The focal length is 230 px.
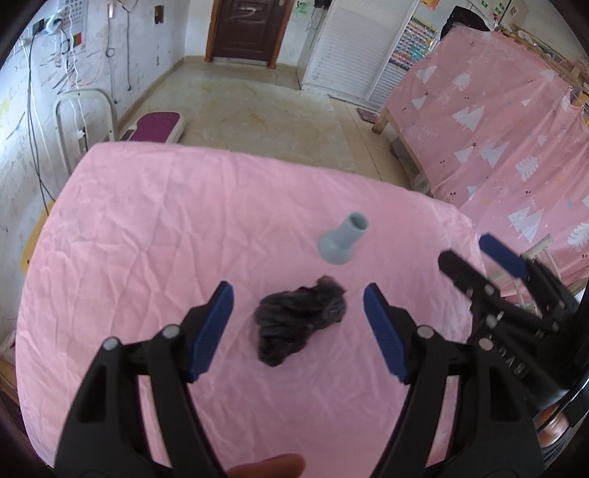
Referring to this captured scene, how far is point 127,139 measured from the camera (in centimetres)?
97.9

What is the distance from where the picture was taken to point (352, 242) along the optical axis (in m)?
0.18

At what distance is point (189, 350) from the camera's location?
6.5 centimetres

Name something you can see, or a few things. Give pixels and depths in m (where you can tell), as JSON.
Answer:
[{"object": "small grey vase", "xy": [342, 239], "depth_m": 0.184}, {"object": "table", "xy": [140, 228], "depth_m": 0.161}, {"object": "pink tree-print sheet", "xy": [508, 121]}]

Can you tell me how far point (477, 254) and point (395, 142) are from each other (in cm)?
181.1

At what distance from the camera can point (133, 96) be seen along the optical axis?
1.18 meters

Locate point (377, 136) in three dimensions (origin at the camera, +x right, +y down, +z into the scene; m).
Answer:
(0.768, -0.911, 1.946)

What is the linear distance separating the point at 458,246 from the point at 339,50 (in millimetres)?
2337

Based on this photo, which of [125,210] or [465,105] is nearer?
[125,210]

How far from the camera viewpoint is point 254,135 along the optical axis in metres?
1.46

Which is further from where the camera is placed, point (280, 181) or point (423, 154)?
point (423, 154)

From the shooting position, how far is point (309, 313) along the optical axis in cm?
13.5

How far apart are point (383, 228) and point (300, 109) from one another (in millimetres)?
1915

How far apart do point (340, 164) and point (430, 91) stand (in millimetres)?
973

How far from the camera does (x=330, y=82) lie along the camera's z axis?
2.05 m

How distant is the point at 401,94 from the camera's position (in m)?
1.52

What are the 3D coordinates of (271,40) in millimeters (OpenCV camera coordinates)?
(-311, -2277, 1968)
